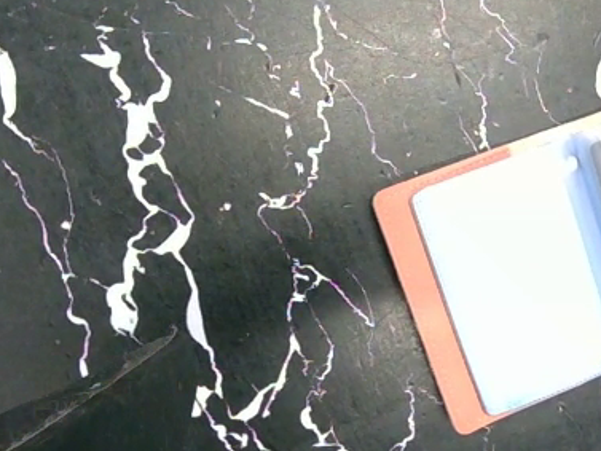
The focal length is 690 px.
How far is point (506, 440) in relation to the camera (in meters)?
0.280

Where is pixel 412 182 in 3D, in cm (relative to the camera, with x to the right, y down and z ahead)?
(4.4, -1.6, 26.5)

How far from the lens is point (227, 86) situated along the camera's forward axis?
0.272m

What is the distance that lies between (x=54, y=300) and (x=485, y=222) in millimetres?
170

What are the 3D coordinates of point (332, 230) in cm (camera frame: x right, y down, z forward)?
(1.3, 0.2, 27.5)

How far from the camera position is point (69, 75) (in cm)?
27.5

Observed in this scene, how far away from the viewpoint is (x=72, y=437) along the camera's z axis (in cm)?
10.1

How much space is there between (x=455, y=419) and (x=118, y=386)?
0.185 metres

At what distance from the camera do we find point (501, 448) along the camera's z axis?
0.281 m

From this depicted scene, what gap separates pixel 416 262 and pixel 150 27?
0.132 metres

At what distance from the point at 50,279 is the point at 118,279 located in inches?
1.01

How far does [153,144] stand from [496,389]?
164 mm

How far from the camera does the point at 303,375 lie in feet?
0.923

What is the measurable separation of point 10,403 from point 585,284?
0.233 meters

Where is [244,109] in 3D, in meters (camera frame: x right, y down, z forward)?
(-0.020, -0.044, 0.273)

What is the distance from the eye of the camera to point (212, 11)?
27.0cm

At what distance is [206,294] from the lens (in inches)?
11.01

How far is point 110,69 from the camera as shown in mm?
274
